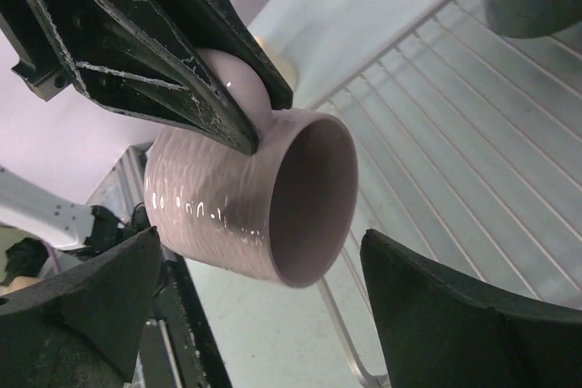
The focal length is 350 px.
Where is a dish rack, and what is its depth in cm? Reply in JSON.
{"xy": [469, 108], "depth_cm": 37.3}
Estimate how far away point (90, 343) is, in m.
0.09
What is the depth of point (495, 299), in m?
0.07
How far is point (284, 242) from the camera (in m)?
0.20
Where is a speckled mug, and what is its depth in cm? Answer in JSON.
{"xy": [250, 213], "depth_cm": 14.7}
